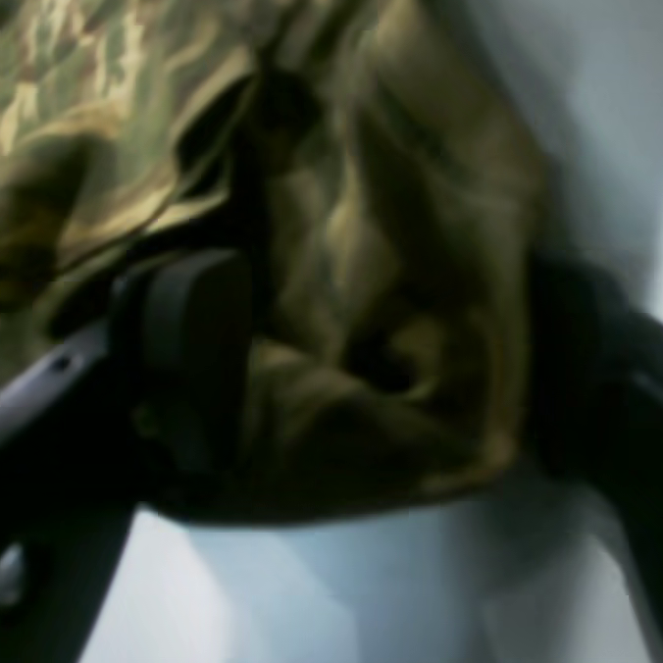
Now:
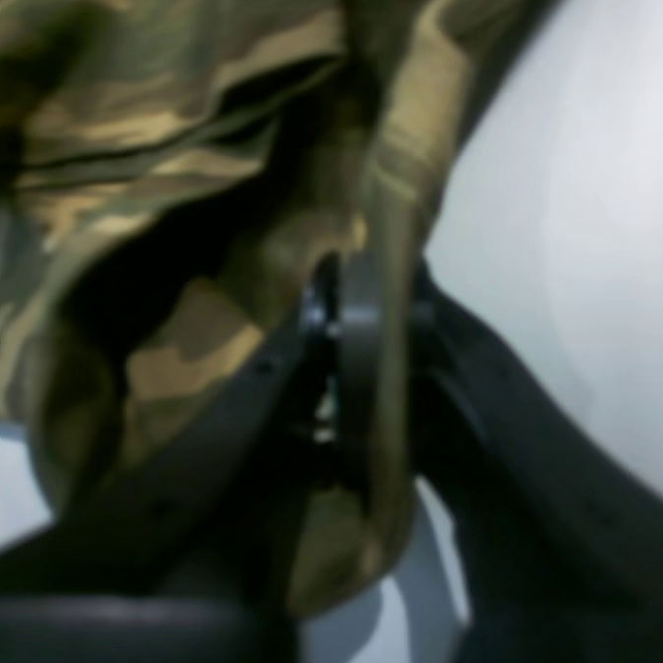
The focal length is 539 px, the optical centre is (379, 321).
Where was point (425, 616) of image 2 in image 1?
out of view
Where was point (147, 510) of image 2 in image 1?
on the gripper
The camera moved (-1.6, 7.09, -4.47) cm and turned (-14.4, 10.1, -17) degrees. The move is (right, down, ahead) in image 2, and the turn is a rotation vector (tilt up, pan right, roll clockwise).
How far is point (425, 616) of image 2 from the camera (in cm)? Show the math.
Match in image 1: out of view, so can't triangulate
Depth by eye ≈ 13.7 cm
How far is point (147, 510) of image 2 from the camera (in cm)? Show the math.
Match in image 1: it moves with the camera, so can't triangulate
Depth by eye ≈ 5.8 cm
